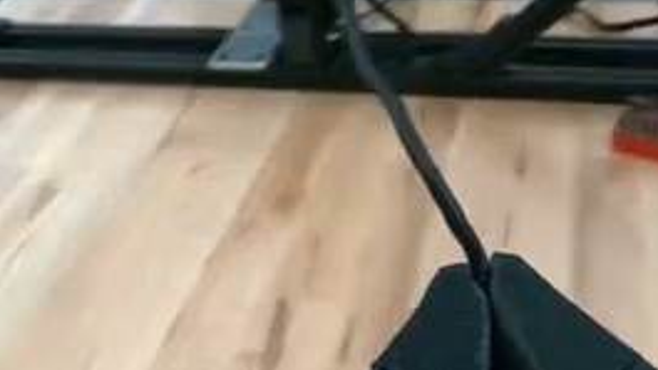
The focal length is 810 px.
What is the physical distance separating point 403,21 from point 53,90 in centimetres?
31.3

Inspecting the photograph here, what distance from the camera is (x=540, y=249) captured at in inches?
18.99

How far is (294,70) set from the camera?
660 millimetres

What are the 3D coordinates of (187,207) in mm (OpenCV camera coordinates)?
(-94, 15, 558)

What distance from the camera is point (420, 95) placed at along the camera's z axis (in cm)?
63.7

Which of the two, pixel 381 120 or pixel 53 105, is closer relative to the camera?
pixel 381 120

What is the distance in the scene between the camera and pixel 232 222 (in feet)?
1.772

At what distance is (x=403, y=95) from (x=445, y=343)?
22.48 inches

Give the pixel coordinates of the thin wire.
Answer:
(455, 217)

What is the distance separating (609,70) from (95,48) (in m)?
0.452

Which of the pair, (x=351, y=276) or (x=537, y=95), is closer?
(x=351, y=276)

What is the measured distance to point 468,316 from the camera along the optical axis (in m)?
0.086

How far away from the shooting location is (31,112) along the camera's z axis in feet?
2.258

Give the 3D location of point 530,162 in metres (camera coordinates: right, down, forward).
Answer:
(0.141, -0.016, 0.552)

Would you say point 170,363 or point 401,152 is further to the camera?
point 401,152

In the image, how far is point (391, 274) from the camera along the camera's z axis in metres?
0.481

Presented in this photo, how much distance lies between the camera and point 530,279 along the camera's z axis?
98 mm

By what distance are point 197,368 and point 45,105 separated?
346 mm
